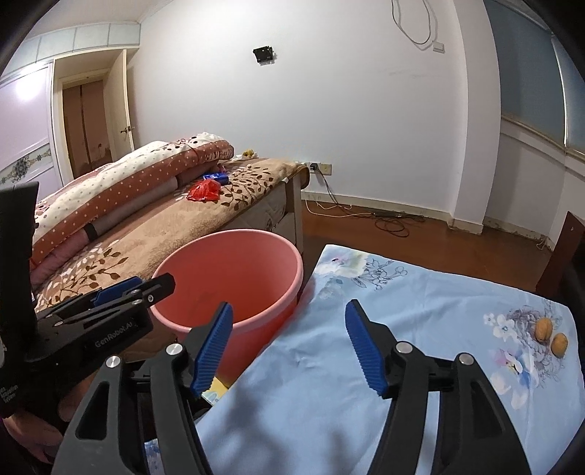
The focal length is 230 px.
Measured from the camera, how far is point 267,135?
167.0cm

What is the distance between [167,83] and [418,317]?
8.936ft

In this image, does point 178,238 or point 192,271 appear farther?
point 178,238

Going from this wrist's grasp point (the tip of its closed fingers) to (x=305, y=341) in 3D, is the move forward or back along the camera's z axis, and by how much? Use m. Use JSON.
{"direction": "forward", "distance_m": 0.099}

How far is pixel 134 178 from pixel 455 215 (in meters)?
1.818

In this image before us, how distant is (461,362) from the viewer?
0.179 ft

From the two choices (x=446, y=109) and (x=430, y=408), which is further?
(x=446, y=109)

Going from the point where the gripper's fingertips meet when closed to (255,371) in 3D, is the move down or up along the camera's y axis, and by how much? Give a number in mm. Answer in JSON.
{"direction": "down", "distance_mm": 85}

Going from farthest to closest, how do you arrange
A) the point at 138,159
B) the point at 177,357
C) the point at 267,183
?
the point at 267,183 → the point at 138,159 → the point at 177,357

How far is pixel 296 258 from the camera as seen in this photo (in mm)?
301

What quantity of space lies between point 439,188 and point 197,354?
1.779 metres

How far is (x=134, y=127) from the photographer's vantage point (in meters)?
2.112

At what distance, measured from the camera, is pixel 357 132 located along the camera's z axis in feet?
4.613

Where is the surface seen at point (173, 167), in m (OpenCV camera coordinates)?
(-0.361, -0.250, 0.596)

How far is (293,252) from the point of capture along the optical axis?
31.7 centimetres

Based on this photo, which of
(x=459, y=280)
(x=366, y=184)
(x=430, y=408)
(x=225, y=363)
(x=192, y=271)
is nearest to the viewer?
(x=430, y=408)

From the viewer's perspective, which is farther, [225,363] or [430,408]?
[225,363]

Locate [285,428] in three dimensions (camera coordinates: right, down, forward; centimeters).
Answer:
(-0.5, 16.0, 15.3)

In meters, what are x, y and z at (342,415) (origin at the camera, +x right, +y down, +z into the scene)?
(0.047, 0.153, 0.160)

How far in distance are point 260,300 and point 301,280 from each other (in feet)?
0.589

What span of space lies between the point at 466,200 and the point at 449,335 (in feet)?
4.945

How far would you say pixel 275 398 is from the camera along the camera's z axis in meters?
0.179

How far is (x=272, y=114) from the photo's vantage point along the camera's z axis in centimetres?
154.8

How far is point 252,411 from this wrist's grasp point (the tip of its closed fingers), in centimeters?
12.5

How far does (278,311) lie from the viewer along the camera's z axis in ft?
0.763

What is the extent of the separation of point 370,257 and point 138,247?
0.444m

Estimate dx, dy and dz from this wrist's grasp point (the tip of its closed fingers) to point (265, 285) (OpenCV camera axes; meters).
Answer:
(-0.046, 0.031, 0.267)
